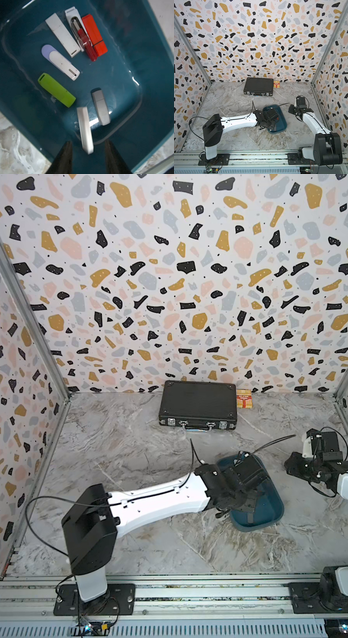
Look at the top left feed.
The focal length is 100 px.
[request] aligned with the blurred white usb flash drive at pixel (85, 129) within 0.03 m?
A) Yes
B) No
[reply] A)
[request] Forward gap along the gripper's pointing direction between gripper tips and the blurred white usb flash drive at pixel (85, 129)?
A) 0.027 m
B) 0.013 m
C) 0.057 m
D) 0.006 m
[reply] A)
